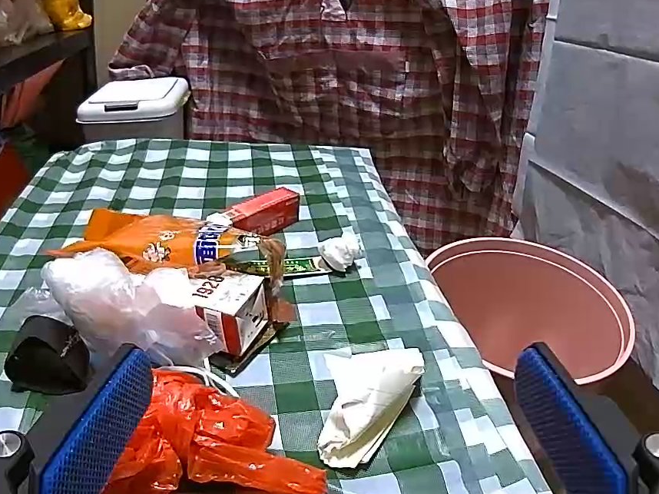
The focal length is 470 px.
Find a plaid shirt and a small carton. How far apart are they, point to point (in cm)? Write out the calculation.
Plaid shirt: pixel (379, 17), depth ≈ 83.0 cm
Small carton: pixel (229, 302), depth ≈ 30.9 cm
Difference in the image plane ≈ 45.4 cm
Depth difference = 83.0 - 30.9 = 52.1 cm
Straight-line distance = √(difference in the image plane² + depth difference²) = √(45.4² + 52.1²) = 69.1 cm
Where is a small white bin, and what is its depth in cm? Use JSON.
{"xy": [148, 107], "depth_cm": 77.0}
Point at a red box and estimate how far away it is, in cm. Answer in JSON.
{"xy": [272, 211], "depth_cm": 47.4}
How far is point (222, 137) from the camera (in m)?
1.032
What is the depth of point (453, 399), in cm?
30.1
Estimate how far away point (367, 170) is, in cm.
65.1
